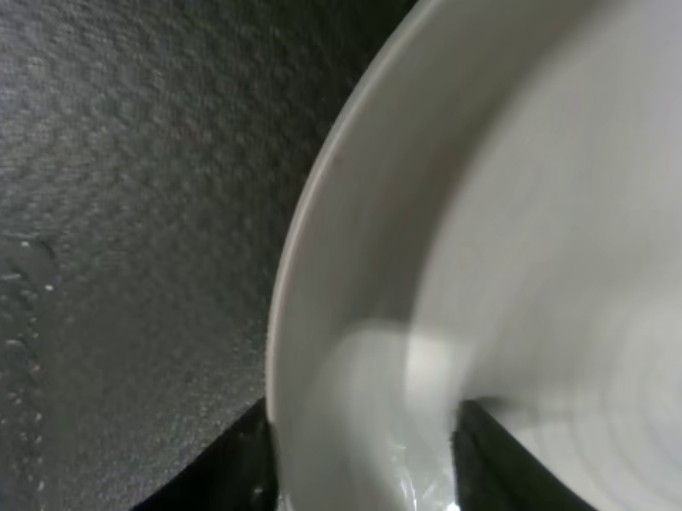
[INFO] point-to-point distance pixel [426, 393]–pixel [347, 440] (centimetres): 1.9
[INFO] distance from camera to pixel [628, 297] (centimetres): 8.6
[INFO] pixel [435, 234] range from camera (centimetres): 8.9
